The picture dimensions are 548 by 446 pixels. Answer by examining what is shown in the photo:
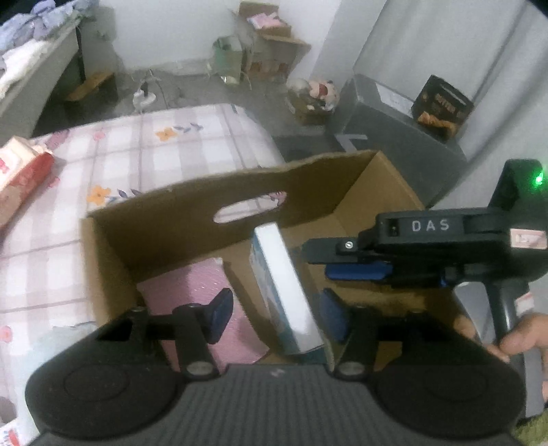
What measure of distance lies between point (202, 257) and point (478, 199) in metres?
1.129

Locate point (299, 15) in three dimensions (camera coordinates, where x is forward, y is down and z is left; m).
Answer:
(1.091, -1.263, -0.121)

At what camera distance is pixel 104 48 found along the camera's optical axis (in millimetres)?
961

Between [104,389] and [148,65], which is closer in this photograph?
[104,389]

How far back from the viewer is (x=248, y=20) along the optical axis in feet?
3.547

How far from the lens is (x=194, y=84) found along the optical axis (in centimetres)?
122.0

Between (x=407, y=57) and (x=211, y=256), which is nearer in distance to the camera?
(x=211, y=256)

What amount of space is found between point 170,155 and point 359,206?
258 millimetres

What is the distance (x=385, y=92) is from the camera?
2.883 ft

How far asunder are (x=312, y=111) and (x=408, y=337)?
1285 millimetres

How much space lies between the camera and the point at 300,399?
4.8 cm

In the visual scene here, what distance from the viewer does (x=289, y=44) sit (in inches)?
44.45

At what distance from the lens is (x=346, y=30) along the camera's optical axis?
0.990 m

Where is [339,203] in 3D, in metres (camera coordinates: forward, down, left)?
(0.318, -0.036, -0.077)

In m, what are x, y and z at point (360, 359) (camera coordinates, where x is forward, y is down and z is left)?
(0.063, 0.036, -0.023)

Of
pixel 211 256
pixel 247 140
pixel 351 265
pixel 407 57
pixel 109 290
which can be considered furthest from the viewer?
pixel 407 57

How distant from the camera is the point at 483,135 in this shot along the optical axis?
29.79 inches

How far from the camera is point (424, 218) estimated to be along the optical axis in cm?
11.3

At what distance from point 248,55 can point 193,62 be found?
0.404 metres

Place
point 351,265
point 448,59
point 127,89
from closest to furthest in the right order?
1. point 351,265
2. point 448,59
3. point 127,89

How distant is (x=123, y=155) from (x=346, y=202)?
1.019 ft

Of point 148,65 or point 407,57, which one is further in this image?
point 148,65

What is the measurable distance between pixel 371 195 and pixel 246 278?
16.7 centimetres
